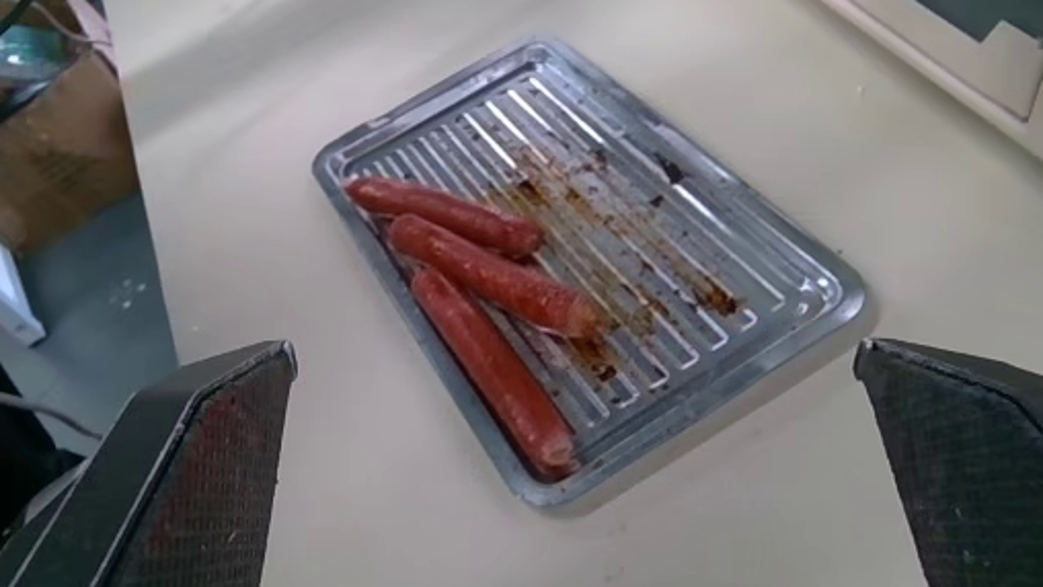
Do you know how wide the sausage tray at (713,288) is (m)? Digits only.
0.139
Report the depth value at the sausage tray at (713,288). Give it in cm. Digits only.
28.9
